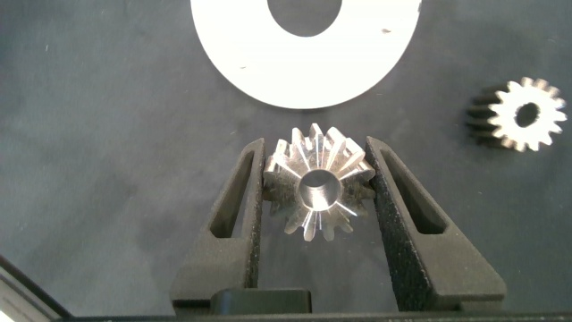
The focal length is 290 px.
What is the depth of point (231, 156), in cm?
19.7
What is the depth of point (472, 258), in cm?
6.9
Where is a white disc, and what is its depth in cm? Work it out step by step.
Pixel: (297, 72)
Opposite edges: (207, 54), (401, 54)
Span in pixels = 401 − 207 = 194 px
Real span ≈ 12.0 cm
Distance = focal length × real span ÷ span in pixels = 290 × 12.0 ÷ 194 = 17.9 cm
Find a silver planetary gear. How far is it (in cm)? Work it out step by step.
Pixel: (318, 173)
Opposite edges: (319, 126), (319, 229)
Span in pixels = 229 − 126 = 103 px
Real span ≈ 3.9 cm
Distance = focal length × real span ÷ span in pixels = 290 × 3.9 ÷ 103 = 11.0 cm
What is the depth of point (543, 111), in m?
0.167
